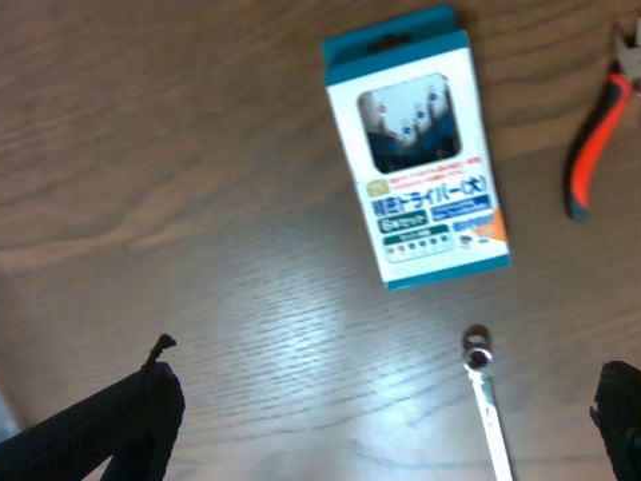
offset from gripper axis to the pliers:
134 mm right, 54 mm up
